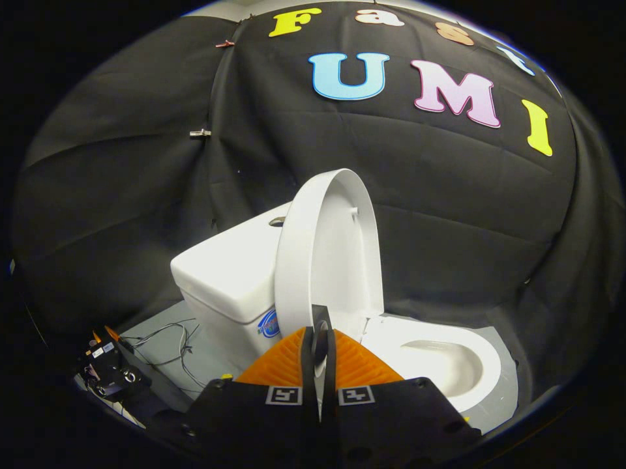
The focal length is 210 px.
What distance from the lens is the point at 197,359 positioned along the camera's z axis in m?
0.605

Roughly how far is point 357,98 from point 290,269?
32.30 inches

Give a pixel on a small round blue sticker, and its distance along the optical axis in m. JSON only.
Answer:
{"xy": [269, 324], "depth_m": 0.183}

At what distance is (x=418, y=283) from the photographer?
2.778 ft

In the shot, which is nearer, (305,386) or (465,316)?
(305,386)

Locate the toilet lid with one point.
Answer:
(326, 253)

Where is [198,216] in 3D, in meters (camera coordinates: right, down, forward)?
(-0.620, -0.117, 1.039)

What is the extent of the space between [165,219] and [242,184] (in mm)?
441

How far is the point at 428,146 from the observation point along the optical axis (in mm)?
623

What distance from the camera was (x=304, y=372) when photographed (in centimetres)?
8.4

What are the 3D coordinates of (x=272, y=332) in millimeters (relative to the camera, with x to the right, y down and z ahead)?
(-41, 110, 188)

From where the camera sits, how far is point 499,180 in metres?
0.548

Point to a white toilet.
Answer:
(349, 313)

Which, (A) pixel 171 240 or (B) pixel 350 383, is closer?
(B) pixel 350 383

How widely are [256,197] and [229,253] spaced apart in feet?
2.728

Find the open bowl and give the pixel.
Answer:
[447, 365]

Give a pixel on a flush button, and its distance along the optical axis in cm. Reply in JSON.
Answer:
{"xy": [277, 221], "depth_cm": 30.4}

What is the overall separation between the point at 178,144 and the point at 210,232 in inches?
23.53

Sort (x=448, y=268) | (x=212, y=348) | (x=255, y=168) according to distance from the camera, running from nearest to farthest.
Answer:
1. (x=212, y=348)
2. (x=448, y=268)
3. (x=255, y=168)

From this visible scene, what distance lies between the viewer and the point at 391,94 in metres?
0.593

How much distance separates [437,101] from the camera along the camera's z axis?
540 mm

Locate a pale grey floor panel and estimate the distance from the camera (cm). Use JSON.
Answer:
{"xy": [173, 339], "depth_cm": 67.0}

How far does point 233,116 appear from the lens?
32.97 inches
